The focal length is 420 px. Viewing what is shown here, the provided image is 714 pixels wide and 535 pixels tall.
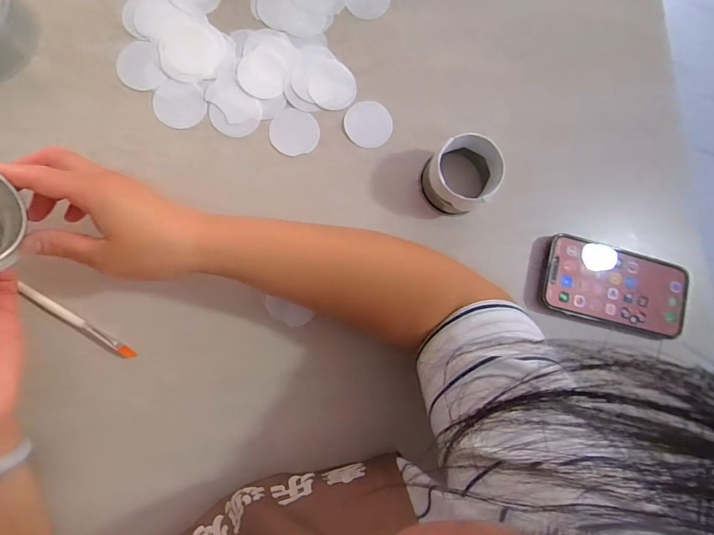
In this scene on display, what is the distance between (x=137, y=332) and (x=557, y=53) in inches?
25.03

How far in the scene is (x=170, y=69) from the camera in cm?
40.4

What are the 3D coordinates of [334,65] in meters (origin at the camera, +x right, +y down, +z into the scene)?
(-0.023, -0.207, 0.428)

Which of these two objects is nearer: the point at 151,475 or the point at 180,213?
the point at 180,213

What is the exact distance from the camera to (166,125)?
1.318ft

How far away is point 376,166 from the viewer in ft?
1.390

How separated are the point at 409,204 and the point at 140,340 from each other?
0.938 ft

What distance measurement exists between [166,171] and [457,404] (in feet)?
1.080

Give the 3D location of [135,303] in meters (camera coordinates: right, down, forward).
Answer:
(-0.203, 0.033, 0.383)

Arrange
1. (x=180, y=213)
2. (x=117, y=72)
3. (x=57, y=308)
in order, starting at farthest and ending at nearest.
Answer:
1. (x=117, y=72)
2. (x=57, y=308)
3. (x=180, y=213)

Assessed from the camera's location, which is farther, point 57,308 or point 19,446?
point 57,308

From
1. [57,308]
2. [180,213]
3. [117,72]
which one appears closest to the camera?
[180,213]

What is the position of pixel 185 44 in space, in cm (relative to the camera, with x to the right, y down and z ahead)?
(-16.7, -21.7, 40.7)

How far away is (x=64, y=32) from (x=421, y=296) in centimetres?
41.8

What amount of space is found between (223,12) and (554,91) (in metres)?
0.445

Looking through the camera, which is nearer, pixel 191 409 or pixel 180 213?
pixel 180 213

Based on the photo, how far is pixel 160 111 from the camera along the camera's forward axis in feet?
1.319

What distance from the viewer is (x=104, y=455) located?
367 millimetres

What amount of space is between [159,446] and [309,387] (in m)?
0.144

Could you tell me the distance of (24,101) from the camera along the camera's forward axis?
39.0cm

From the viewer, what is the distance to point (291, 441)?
396 mm

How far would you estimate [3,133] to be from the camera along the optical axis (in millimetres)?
382

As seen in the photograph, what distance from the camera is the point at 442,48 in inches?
17.27
